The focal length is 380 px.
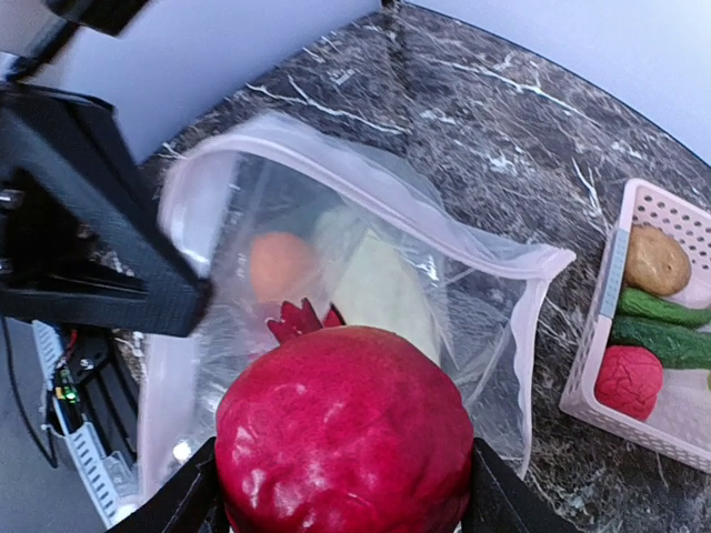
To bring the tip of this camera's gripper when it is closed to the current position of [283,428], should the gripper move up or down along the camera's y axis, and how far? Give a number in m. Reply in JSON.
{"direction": "up", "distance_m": 0.019}

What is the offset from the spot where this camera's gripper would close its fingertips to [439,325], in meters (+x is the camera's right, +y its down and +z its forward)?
(0.076, -0.004, 0.207)

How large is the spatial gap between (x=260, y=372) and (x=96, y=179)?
6.3 centimetres

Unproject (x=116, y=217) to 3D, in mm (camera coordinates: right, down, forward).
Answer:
(-56, -12, 80)

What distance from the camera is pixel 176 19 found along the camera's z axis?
1.412ft

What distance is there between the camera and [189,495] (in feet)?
0.213

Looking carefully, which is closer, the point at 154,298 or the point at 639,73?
the point at 154,298

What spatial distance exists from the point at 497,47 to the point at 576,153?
0.241m

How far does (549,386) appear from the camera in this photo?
283 mm

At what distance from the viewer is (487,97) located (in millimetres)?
446

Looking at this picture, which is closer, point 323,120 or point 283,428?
point 283,428

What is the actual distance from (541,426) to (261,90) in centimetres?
56.4

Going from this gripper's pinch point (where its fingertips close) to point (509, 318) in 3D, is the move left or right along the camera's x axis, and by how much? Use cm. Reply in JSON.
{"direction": "right", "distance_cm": 14.3}

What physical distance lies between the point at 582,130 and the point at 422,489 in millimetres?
487

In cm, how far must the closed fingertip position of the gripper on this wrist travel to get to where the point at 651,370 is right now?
25.2

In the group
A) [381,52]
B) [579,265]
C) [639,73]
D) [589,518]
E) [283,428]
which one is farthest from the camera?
[381,52]

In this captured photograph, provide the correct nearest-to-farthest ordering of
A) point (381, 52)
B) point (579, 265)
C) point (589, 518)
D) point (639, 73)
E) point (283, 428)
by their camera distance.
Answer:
point (283, 428) < point (589, 518) < point (579, 265) < point (639, 73) < point (381, 52)

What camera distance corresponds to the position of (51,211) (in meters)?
0.092

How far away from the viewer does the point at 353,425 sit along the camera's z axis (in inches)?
2.78

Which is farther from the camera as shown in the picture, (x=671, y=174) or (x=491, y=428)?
(x=671, y=174)

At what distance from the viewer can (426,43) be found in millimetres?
522

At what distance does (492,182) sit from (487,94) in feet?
0.510

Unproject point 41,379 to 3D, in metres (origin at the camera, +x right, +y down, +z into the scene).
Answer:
(-0.396, 0.146, 0.371)

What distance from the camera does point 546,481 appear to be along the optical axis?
0.248 m

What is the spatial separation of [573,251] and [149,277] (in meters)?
0.364

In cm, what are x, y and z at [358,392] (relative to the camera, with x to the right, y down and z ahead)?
(0.3, 2.6, 7.5)

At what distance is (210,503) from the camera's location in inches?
2.97
